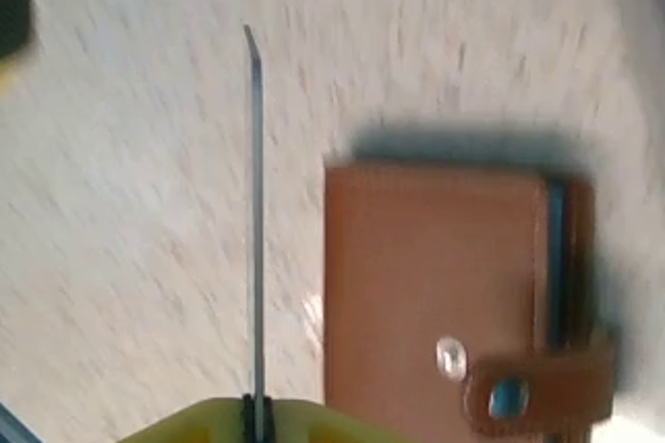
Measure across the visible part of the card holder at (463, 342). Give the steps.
Real size: about 8.2 cm
Opposite edges: (325, 335), (610, 341)
Size in the image = sqrt((610 - 325)^2 + (341 - 335)^2) = 285 px
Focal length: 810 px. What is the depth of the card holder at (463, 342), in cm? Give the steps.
Depth = focal length * real size / size in the image = 810 * 8.2 / 285 = 23.3 cm
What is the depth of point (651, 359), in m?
0.209
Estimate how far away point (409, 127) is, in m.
0.248
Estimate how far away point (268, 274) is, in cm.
28.8
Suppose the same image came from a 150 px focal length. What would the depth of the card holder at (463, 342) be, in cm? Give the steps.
Depth = focal length * real size / size in the image = 150 * 8.2 / 285 = 4.3 cm
